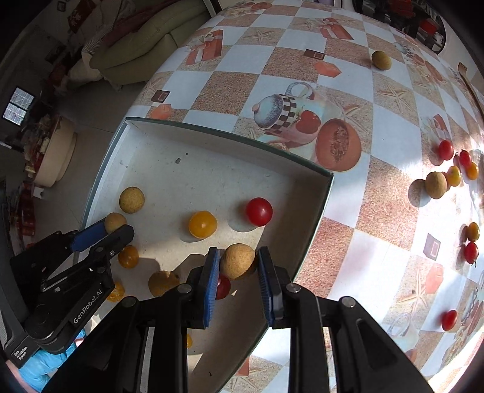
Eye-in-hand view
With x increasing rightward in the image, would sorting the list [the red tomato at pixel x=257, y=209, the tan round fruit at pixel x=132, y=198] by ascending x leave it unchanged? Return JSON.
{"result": "no"}
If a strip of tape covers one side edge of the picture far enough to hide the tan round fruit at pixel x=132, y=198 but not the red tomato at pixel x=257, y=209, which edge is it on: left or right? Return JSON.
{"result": "left"}
